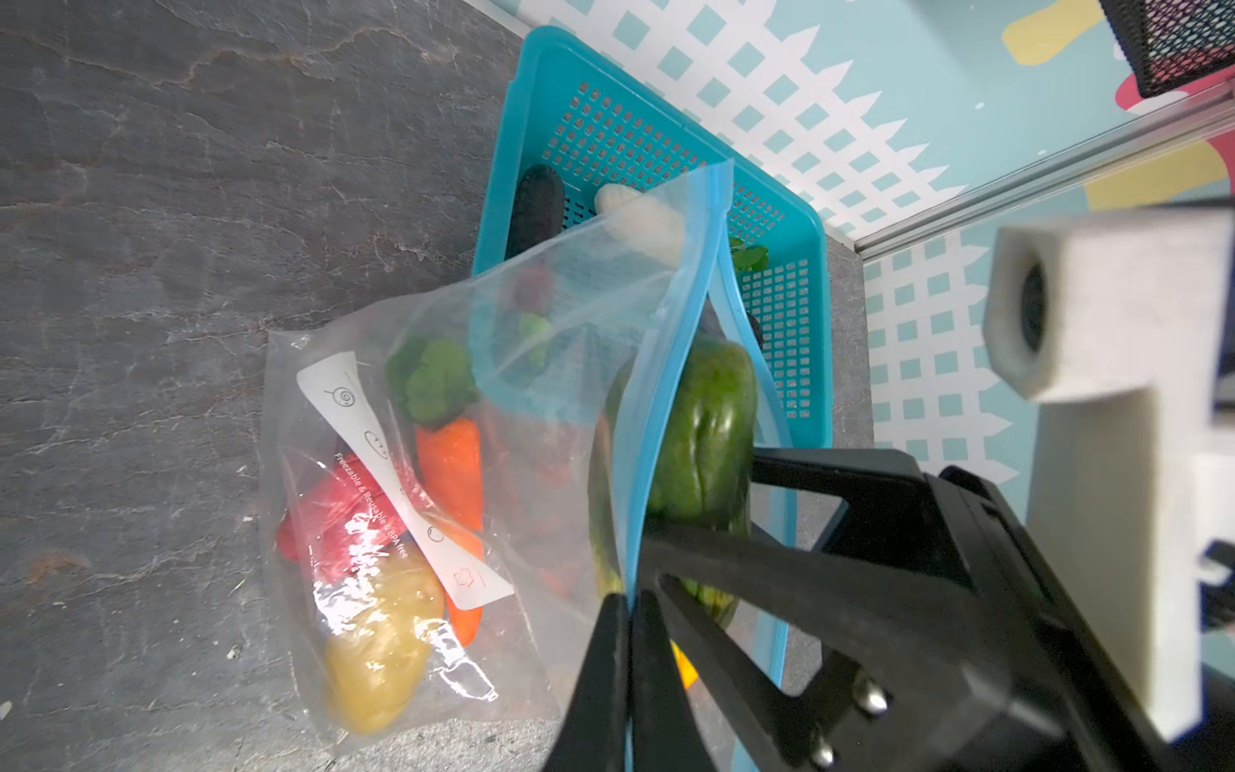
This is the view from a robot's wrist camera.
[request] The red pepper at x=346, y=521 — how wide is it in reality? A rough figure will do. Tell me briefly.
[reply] The red pepper at x=346, y=521 is approximately 2 inches in width.
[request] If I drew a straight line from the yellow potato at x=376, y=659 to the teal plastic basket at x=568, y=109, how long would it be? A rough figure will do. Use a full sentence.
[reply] The actual distance between the yellow potato at x=376, y=659 and the teal plastic basket at x=568, y=109 is close to 15 inches.
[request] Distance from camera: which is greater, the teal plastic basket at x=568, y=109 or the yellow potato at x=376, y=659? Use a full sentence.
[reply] For the teal plastic basket at x=568, y=109 versus the yellow potato at x=376, y=659, the deeper object is the teal plastic basket.
